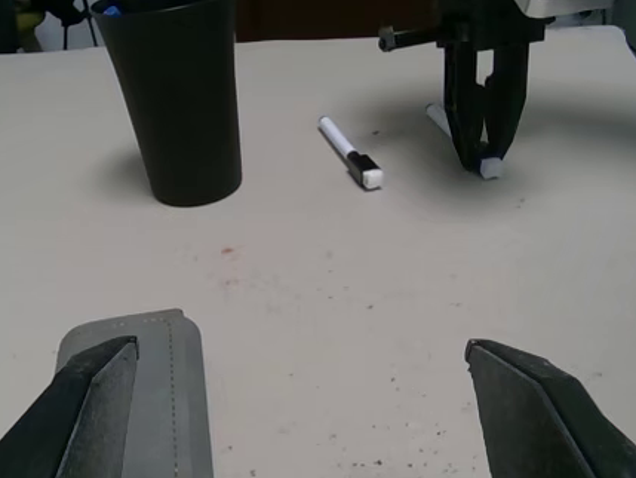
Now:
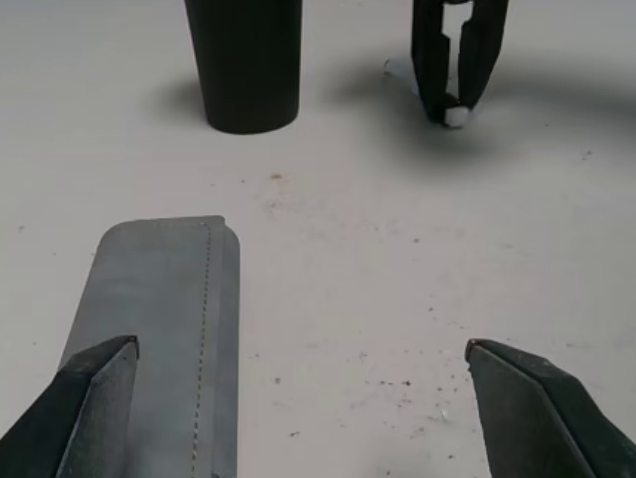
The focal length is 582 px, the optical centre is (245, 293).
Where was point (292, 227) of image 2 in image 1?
[249, 304]
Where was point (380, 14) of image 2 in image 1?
[309, 67]
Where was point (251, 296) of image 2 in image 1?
[216, 383]
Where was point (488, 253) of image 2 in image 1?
[440, 312]
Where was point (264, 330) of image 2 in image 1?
[233, 419]
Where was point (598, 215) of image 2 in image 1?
[537, 263]
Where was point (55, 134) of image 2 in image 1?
[1, 222]
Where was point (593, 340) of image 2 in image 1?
hidden
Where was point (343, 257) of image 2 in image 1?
[302, 331]
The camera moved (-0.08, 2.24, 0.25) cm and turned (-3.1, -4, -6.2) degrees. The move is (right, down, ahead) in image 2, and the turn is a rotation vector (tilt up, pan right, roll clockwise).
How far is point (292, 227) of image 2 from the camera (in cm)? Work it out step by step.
In image 1: (249, 304)
Lens distortion: small
With the camera's turn undone = (249, 304) rotated by (3.1, 4, 6.2) degrees = (290, 275)
Shift in y = 275 - 227 = 48 px
Pixels from centre = 275 - 293 = -18 px
Depth = (focal length * move down - pixels from centre * move ahead) / shift = (582 * 2.24 - (-18) * 0.25) / 48 = (1303.68 - (-4.5)) / 48 = 1308.18 / 48 = 27.3 cm
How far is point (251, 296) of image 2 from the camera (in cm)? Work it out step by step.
In image 1: (216, 383)
Lens distortion: small
With the camera's turn undone = (216, 383) rotated by (3.1, 4, 6.2) degrees = (249, 349)
Shift in y = 349 - 296 = 53 px
Pixels from centre = 349 - 293 = 56 px
Depth = (focal length * move down - pixels from centre * move ahead) / shift = (582 * 2.24 - 56 * 0.25) / 53 = (1303.68 - 14) / 53 = 1289.68 / 53 = 24.3 cm
